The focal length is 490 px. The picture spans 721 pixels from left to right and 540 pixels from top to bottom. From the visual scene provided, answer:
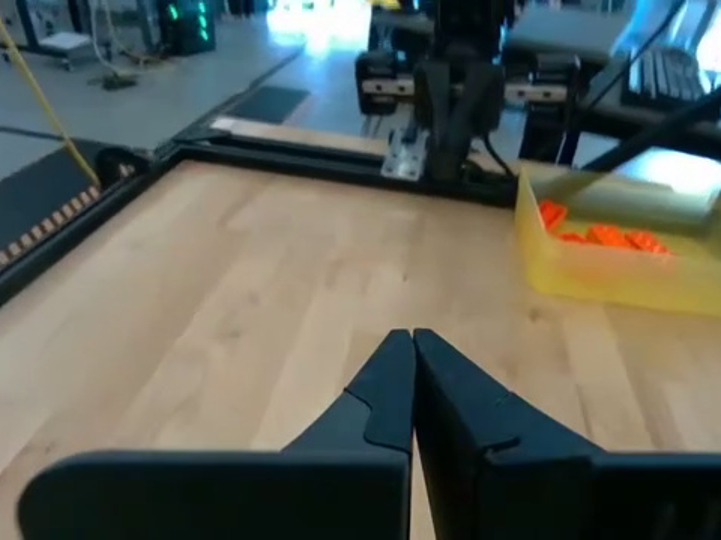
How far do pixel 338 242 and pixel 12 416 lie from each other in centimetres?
32.6

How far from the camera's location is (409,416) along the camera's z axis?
0.222 ft

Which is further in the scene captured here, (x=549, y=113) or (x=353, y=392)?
(x=549, y=113)

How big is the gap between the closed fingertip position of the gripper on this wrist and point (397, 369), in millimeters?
27

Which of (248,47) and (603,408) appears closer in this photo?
(603,408)

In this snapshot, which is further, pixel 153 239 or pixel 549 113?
pixel 153 239

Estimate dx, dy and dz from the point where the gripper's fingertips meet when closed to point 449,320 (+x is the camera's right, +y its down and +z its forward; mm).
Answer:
(71, 26, 336)

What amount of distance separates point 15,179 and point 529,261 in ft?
8.479

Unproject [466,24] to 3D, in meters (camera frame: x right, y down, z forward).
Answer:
(0.085, -0.198, 0.391)

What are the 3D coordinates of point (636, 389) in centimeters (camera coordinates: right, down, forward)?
(22.5, 9.8, 39.2)

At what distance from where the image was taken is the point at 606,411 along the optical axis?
37.0 centimetres

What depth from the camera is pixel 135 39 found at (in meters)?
4.158

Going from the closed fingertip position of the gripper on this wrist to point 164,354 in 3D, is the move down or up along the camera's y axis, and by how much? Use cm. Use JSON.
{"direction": "down", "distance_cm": 4.7}

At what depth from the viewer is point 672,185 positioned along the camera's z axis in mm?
590

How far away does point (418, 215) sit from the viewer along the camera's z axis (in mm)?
602

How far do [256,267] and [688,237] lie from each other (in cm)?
52.8

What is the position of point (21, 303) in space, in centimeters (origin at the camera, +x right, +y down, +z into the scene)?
(-29.2, 2.9, 41.8)

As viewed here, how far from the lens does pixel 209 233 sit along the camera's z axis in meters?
0.533

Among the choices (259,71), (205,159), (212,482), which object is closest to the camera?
(212,482)

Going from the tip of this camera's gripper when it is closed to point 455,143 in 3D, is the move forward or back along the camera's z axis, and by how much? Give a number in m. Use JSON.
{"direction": "forward", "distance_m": 0.269}

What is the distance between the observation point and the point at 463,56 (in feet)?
1.305

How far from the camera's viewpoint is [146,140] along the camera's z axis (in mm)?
2728

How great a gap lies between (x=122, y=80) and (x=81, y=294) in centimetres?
365.9

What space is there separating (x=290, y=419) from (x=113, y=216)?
0.346 m

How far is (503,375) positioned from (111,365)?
0.308 m

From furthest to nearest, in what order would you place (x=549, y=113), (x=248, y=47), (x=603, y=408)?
1. (x=248, y=47)
2. (x=549, y=113)
3. (x=603, y=408)

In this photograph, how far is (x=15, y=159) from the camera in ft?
8.098
